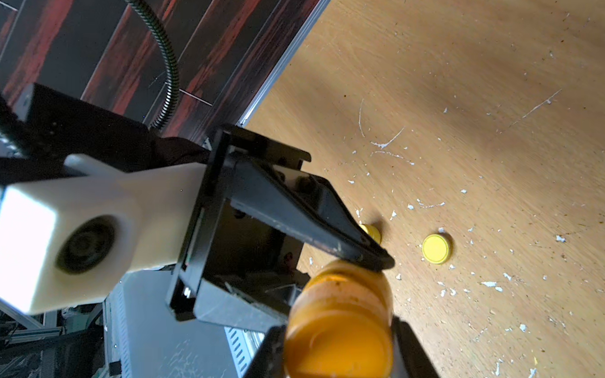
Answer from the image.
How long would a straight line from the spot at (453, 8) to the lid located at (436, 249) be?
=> 12.6 in
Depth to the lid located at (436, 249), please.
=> 13.9 in
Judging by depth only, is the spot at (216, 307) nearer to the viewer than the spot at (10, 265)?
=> no
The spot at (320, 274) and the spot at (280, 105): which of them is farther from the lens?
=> the spot at (280, 105)
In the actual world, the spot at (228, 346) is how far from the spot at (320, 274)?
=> 21.2 in
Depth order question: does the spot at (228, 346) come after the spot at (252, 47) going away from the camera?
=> no
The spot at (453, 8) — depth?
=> 15.9 in
